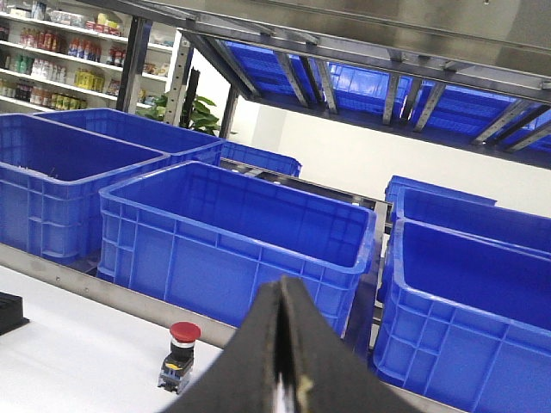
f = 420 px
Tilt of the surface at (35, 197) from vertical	13 degrees
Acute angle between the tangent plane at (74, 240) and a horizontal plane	87 degrees
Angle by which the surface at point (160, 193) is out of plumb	5 degrees
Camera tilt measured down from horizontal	11 degrees
